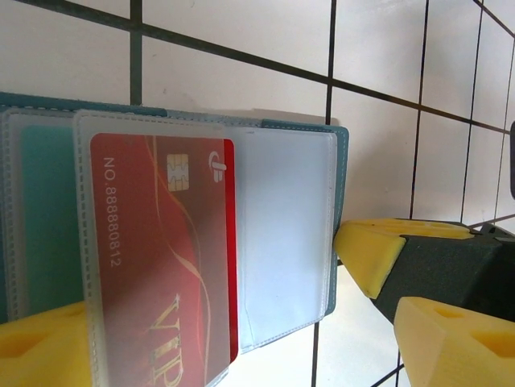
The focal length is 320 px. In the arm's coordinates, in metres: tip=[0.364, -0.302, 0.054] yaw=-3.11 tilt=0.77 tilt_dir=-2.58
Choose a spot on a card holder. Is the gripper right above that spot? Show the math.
Card holder: at (342, 201)
Where the gripper would land: (219, 289)
Error right in the picture ≈ 0.091 m
Error up in the picture ≈ 0.023 m
Picture right, in the arm's axes = (cos(yaw), sin(yaw)) = (cos(-3.11), sin(-3.11)) = (-1.000, -0.032)
Picture up, in the arm's axes = (-sin(yaw), cos(yaw)) = (0.032, -1.000)
Move = error right × picture right + error up × picture up = 0.091 × (-1.000, -0.032) + 0.023 × (0.032, -1.000) = (-0.090, -0.026) m
Target = tip + move = (0.364, -0.302) + (-0.090, -0.026) = (0.274, -0.328) m
Distance to move = √((-0.090)² + (-0.026)²) = 0.094 m
Lined up (within 0.02 m)? 0.094 ≥ 0.02, so no
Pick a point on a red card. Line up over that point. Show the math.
Red card: at (161, 266)
Where the gripper would land: (219, 289)
Error right in the picture ≈ -0.022 m
Error up in the picture ≈ 0.014 m
Picture right, in the arm's axes = (cos(yaw), sin(yaw)) = (cos(-3.11), sin(-3.11)) = (-1.000, -0.032)
Picture up, in the arm's axes = (-sin(yaw), cos(yaw)) = (0.032, -1.000)
Move = error right × picture right + error up × picture up = -0.022 × (-1.000, -0.032) + 0.014 × (0.032, -1.000) = (0.022, -0.013) m
Target = tip + move = (0.364, -0.302) + (0.022, -0.013) = (0.386, -0.315) m
Distance to move = √(0.022² + (-0.013)²) = 0.026 m
Lined up already (within 0.02 m)? 0.026 ≥ 0.02, so no
